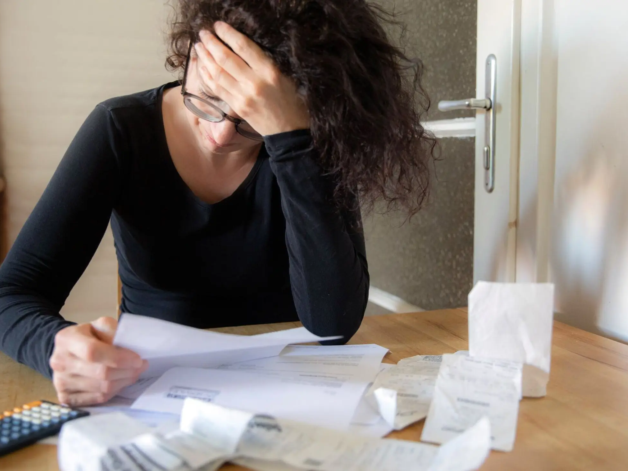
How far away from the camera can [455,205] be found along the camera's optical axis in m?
1.39

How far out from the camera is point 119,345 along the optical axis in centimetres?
62

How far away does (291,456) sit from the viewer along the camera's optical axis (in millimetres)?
470

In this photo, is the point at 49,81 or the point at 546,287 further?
the point at 49,81

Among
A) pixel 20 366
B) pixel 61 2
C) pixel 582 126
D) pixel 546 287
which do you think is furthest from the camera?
pixel 61 2

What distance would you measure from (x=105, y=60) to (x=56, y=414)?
1677 mm

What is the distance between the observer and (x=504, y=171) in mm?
1137

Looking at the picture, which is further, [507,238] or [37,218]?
[507,238]

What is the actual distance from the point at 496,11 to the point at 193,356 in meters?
0.89

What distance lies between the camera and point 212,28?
0.81 m

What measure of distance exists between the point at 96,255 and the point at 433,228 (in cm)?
120

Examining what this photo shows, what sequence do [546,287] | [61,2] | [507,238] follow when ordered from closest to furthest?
1. [546,287]
2. [507,238]
3. [61,2]

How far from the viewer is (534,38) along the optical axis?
3.48 ft

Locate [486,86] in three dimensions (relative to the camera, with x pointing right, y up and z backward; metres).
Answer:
(0.34, 0.30, -1.19)

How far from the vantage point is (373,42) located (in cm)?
82

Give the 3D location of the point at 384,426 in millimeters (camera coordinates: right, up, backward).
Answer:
(65, -176, -553)

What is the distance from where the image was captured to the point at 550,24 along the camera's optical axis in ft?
3.40

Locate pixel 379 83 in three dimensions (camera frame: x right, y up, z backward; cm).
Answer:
(9, 21, -82)

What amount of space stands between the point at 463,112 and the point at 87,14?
1322mm

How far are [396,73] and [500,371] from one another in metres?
0.46

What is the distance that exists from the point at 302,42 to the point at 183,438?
19.2 inches

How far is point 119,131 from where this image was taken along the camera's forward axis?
95 cm

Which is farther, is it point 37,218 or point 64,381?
point 37,218
